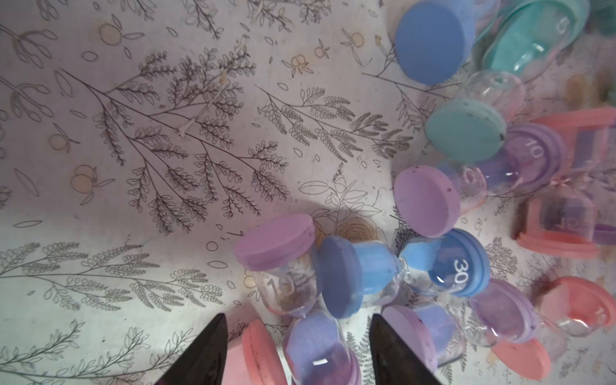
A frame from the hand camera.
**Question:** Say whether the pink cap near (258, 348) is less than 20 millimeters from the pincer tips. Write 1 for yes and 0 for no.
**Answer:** 0

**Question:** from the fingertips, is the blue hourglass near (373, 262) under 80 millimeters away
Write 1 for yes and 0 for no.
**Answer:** 1

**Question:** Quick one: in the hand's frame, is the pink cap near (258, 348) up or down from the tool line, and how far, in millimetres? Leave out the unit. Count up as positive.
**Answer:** -33

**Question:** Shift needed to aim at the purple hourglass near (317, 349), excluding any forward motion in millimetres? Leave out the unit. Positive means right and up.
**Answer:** [+9, -34]

